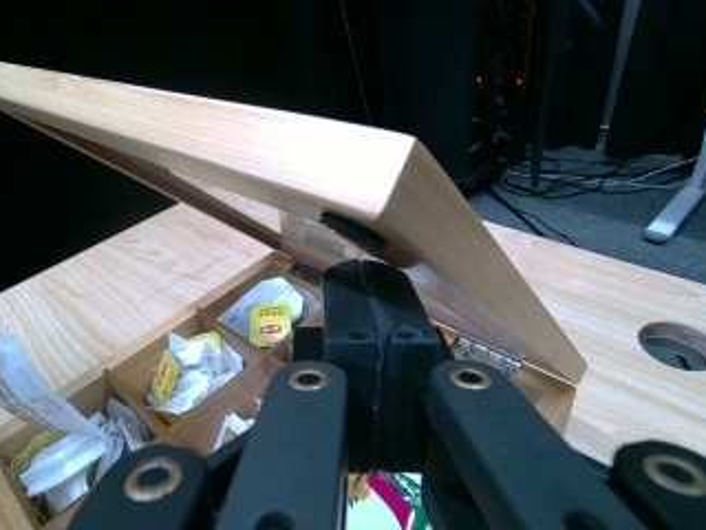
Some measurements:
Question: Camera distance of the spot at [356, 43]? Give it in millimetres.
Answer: 1602

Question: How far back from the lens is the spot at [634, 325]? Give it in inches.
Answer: 15.1

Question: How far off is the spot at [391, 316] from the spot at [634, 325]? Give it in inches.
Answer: 14.5

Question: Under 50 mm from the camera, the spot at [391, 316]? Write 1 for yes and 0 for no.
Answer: 0

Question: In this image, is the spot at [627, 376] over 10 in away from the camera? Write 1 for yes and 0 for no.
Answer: 1

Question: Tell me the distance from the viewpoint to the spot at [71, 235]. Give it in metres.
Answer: 1.028

